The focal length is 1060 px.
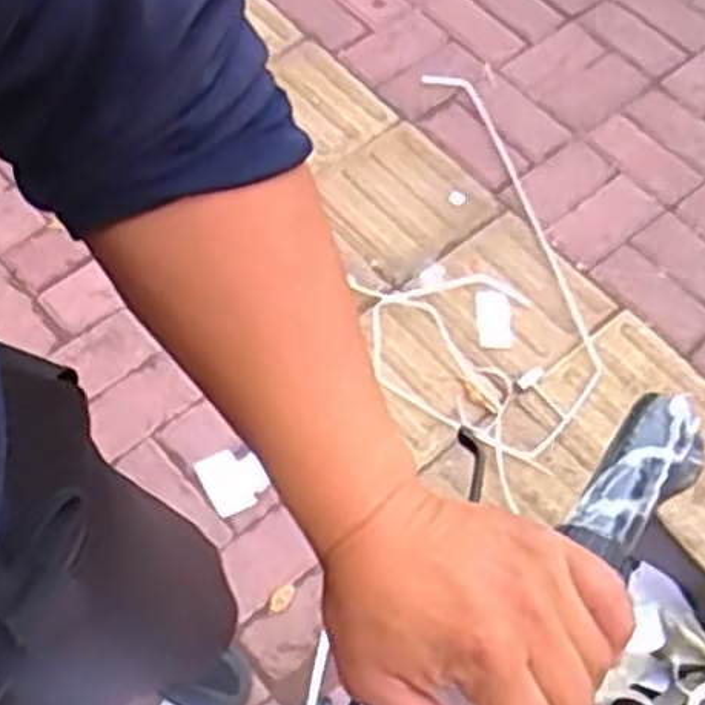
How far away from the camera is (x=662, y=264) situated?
5.745 feet

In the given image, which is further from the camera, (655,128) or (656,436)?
(655,128)

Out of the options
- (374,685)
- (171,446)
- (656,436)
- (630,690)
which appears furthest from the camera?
(171,446)

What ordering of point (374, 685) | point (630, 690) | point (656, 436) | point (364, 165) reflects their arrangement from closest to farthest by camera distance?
point (374, 685) < point (656, 436) < point (630, 690) < point (364, 165)

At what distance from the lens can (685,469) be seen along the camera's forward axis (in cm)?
52.8

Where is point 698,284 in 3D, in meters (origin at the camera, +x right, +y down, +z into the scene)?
(0.542, -0.102, 1.724)

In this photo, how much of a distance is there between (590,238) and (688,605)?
2.222ft

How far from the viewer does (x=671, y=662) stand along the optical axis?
4.100ft

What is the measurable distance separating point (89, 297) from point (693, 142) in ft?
3.38

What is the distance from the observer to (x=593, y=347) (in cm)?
160.8

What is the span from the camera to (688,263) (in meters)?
1.74

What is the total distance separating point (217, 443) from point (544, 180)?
2.392ft

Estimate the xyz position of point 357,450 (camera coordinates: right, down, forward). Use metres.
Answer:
(0.002, 0.042, 0.447)

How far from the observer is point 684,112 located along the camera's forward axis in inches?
73.89

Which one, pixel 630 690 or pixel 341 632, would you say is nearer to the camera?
pixel 341 632

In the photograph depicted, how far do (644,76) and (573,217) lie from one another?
357mm

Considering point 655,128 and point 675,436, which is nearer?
point 675,436

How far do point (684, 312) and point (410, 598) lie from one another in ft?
4.41

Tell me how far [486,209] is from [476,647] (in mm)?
1378

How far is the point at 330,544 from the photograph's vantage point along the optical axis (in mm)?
448

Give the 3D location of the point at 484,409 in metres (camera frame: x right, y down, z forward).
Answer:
(0.188, 0.084, 1.535)

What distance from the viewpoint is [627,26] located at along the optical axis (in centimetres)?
205.6

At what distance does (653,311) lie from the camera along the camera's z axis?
5.444ft
